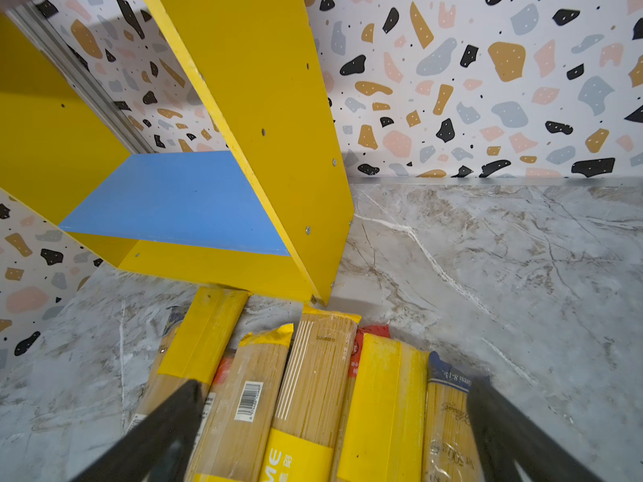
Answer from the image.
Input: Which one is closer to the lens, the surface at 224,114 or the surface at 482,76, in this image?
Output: surface at 224,114
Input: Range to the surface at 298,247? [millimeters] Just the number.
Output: 335
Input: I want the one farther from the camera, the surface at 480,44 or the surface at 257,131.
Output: surface at 480,44
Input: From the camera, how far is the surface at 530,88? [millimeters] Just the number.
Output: 394
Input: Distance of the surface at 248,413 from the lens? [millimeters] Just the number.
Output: 306
